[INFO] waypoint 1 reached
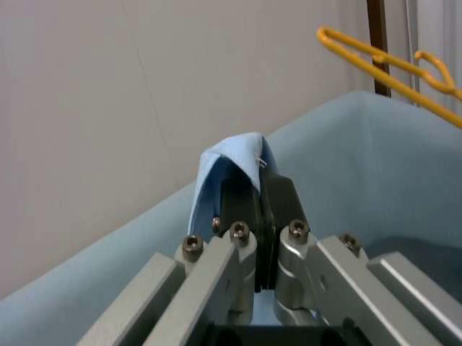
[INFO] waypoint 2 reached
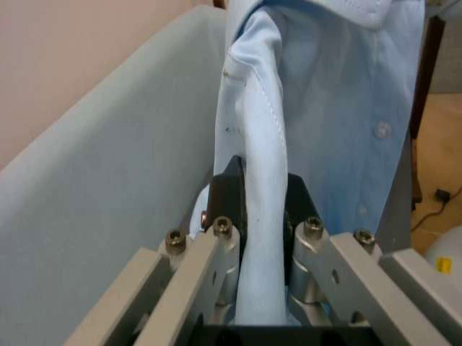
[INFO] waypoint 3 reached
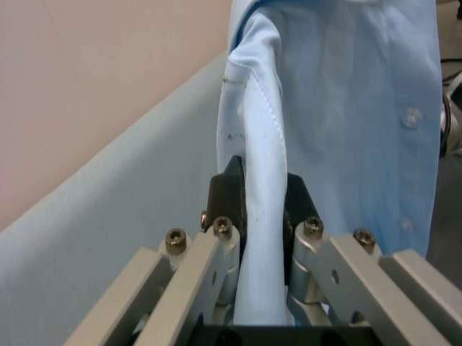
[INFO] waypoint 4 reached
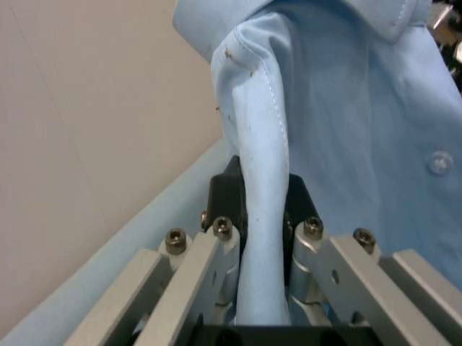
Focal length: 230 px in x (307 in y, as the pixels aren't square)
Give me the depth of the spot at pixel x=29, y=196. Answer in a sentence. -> It's 46.6 cm away.
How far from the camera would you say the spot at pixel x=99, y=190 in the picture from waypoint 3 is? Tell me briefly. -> Roughly 50.7 cm from the viewpoint.
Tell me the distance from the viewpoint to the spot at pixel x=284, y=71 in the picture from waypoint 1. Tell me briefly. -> Around 74.4 cm.
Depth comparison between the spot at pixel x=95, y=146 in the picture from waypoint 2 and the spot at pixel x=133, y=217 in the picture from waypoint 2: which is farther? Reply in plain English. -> Farther: the spot at pixel x=133, y=217 in the picture from waypoint 2
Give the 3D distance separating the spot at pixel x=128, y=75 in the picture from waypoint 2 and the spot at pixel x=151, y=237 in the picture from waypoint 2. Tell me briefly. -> Roughly 34.8 cm.
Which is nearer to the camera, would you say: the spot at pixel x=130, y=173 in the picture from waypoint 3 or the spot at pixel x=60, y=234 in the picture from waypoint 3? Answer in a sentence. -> The spot at pixel x=60, y=234 in the picture from waypoint 3 is closer to the camera.
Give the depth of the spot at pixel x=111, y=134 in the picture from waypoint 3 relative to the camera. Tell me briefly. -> Approximately 63.0 cm.
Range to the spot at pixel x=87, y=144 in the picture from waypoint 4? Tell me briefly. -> About 54.5 cm.
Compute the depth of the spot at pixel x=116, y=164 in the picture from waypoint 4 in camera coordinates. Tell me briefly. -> 59.6 cm, roughly.
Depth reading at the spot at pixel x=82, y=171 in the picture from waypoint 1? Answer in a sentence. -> The spot at pixel x=82, y=171 in the picture from waypoint 1 sits about 54.6 cm away.
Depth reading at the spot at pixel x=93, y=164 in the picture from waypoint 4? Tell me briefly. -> 55.8 cm.
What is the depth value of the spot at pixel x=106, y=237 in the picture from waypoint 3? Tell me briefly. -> Depth: 51.1 cm.
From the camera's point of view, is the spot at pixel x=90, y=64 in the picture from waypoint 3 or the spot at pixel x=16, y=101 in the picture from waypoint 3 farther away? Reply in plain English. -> Probably the spot at pixel x=90, y=64 in the picture from waypoint 3.
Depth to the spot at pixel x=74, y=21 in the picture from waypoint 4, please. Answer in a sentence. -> The depth is 51.5 cm.
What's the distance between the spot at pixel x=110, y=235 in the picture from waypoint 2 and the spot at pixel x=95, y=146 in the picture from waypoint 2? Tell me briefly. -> About 16.7 cm, straight-line.
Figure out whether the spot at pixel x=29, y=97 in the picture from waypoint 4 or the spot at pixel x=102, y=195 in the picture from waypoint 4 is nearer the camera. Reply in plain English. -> Closer: the spot at pixel x=29, y=97 in the picture from waypoint 4
